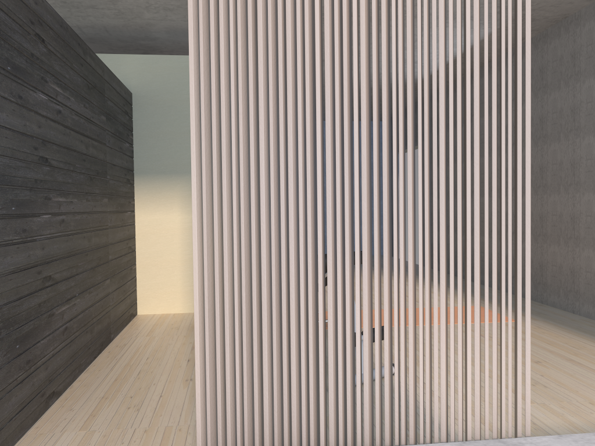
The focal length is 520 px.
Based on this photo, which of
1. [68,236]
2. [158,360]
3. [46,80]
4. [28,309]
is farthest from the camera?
[158,360]

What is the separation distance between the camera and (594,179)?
4.48 meters

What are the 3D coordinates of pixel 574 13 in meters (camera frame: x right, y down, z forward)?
(2.53, -1.92, 4.71)

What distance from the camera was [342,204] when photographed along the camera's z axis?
5.43 ft

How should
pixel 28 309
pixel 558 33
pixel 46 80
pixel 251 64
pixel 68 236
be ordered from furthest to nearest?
1. pixel 558 33
2. pixel 68 236
3. pixel 46 80
4. pixel 28 309
5. pixel 251 64

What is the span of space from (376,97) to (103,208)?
9.11 ft

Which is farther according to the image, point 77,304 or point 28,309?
point 77,304

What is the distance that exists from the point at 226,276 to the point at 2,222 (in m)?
1.20

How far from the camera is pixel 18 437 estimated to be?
2305 mm

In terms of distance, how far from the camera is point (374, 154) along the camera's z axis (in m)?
1.64

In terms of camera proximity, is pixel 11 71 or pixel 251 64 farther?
pixel 11 71

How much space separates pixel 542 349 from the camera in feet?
11.9

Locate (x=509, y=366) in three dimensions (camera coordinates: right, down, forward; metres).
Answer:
(0.70, 0.48, 1.71)

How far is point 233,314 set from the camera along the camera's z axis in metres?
1.63

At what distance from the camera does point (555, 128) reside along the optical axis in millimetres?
5026

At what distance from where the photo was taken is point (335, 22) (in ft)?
5.28

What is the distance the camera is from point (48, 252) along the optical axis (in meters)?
2.70

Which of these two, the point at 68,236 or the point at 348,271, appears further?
the point at 68,236

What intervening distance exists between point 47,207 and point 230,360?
1637 millimetres

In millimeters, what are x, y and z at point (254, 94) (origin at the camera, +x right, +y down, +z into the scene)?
(-133, -398, 1599)

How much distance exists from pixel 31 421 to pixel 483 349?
286cm

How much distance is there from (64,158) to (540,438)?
2.73m

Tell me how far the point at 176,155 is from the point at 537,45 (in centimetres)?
384
